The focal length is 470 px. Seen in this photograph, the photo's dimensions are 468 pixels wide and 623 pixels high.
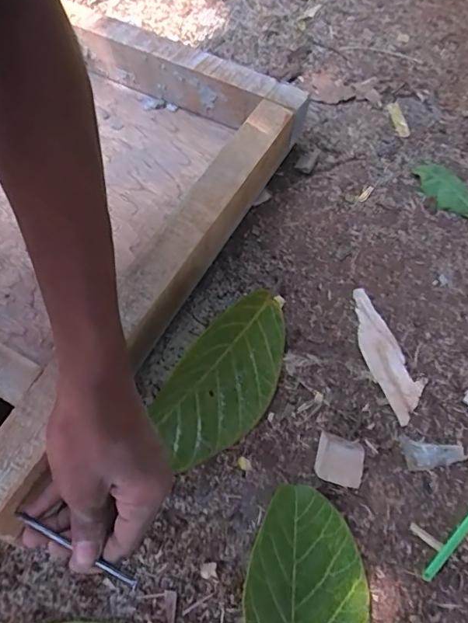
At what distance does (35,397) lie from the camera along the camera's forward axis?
0.33m

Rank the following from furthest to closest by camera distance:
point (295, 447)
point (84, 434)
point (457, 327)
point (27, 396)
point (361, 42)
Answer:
point (361, 42) > point (457, 327) > point (295, 447) > point (27, 396) > point (84, 434)

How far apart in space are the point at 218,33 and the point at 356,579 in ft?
2.20

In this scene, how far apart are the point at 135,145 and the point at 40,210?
0.912 feet

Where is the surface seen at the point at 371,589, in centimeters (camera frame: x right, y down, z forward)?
(10.9, 22.1, 37.1)

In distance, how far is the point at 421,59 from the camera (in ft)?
2.01

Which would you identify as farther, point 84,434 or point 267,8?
point 267,8

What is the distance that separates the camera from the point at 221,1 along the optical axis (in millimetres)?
674

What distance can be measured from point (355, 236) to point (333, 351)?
137 millimetres

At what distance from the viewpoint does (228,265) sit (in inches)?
19.09

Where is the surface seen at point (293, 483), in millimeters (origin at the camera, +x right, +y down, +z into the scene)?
(51, 147, 400)

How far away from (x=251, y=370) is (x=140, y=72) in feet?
1.24

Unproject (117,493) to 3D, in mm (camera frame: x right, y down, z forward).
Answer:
(-72, 113, 291)

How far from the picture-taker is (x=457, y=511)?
0.39 m

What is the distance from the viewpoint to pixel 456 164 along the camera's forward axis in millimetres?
537

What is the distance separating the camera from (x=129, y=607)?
0.36 metres

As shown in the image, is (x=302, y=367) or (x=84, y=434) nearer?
(x=84, y=434)

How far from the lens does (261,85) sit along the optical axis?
49.3 cm

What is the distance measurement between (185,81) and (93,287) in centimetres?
34.8

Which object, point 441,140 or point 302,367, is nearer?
point 302,367

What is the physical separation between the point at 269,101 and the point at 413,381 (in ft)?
1.04

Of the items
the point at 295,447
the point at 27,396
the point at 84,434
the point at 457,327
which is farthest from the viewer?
the point at 457,327

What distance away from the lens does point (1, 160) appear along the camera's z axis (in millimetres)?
289
